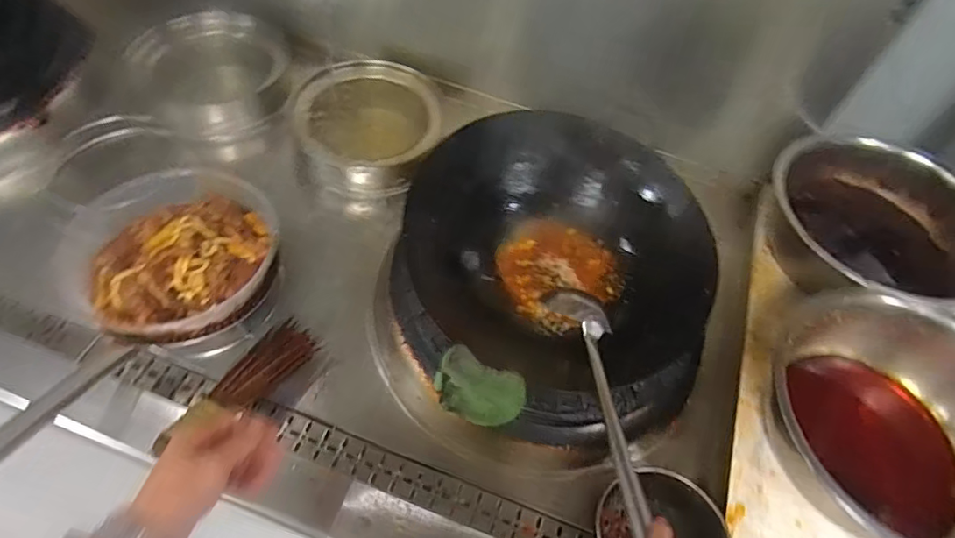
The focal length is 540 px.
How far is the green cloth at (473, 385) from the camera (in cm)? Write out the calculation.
Endpoints: (438, 367), (521, 412)
Actual size ≈ 11.4 cm
Apparent size = √((521 - 438)² + (412 - 367)²) = 94 px
Depth = focal length · actual size / apparent size = 540 · 11.4 / 94 = 65.5 cm
